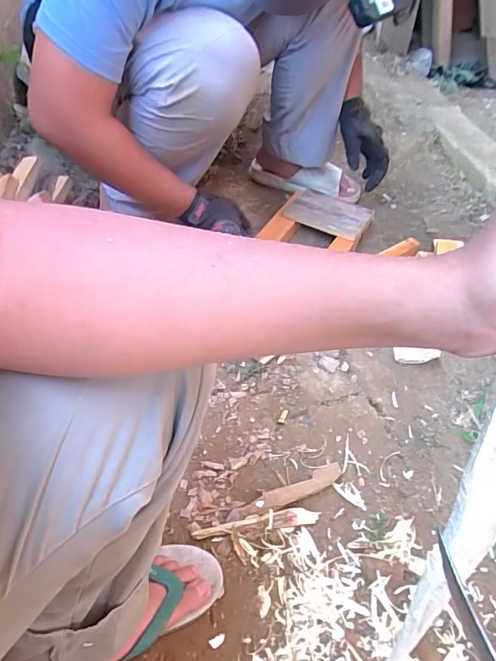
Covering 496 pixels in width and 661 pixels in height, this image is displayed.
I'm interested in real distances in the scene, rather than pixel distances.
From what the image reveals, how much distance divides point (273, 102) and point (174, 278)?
2.858 ft

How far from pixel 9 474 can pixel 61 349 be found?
94 mm

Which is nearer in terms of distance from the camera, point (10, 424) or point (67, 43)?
point (10, 424)

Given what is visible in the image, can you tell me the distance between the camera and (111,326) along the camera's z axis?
0.23 metres

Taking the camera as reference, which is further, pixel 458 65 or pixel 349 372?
pixel 458 65

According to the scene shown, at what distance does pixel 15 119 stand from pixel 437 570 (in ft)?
4.80

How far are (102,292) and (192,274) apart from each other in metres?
0.05

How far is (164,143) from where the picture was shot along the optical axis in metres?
0.72

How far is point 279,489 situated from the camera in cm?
68.0

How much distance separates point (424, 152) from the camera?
1251mm

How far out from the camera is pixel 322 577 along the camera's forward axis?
608mm

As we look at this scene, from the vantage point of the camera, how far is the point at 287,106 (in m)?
0.94

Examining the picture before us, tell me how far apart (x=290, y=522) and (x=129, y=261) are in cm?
54.6

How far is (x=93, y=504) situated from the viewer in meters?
0.29

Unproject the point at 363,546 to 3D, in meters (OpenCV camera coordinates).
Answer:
(0.160, 0.301, 0.634)

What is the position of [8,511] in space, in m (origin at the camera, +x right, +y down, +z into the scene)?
(-0.144, 0.109, 0.274)

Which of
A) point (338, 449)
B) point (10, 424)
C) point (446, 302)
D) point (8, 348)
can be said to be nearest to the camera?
point (446, 302)

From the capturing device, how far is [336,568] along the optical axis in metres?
0.62

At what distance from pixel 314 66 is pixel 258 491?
0.75 meters

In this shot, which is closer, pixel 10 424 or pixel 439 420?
pixel 10 424

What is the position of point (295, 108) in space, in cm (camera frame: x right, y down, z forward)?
(9.8, -45.3, 93.0)

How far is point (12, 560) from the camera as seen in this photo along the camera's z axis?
0.915ft

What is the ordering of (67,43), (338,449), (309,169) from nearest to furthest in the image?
(67,43) < (338,449) < (309,169)
